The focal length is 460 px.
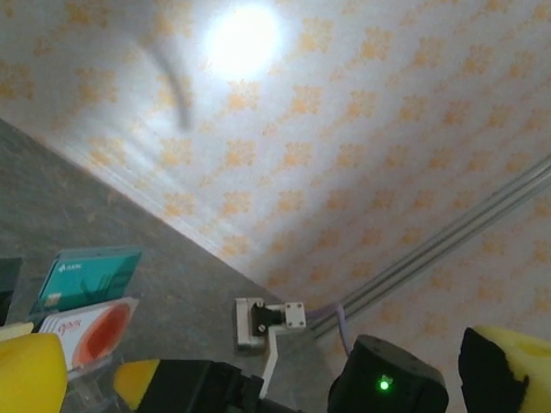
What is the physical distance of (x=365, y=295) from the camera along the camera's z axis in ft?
3.256

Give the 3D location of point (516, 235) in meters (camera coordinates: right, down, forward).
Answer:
(0.470, 0.056, 0.903)

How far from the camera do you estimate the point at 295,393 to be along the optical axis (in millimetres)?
713

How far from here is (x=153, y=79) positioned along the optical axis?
0.554m

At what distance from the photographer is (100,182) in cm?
60.8

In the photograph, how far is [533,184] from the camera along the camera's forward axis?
2.983ft

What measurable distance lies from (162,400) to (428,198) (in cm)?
70.4

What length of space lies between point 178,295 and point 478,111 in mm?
577

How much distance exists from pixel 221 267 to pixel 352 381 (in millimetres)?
488

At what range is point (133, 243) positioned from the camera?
0.585 meters

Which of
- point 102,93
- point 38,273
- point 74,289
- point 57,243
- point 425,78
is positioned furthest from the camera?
point 425,78

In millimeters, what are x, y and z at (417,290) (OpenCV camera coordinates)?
(293, 174, 960)

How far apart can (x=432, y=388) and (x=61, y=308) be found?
0.806 feet

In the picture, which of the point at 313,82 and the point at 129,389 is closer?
the point at 129,389

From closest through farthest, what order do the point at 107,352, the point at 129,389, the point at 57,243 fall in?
the point at 129,389
the point at 107,352
the point at 57,243

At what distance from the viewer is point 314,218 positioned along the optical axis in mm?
820

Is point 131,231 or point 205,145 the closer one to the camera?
point 131,231

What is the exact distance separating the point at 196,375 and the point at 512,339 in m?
0.260

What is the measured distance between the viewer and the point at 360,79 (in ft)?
2.156

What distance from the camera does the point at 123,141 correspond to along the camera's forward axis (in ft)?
1.953

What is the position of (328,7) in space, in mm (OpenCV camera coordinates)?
(67, -254, 570)

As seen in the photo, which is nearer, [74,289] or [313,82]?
[74,289]

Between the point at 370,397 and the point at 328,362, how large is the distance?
674 millimetres
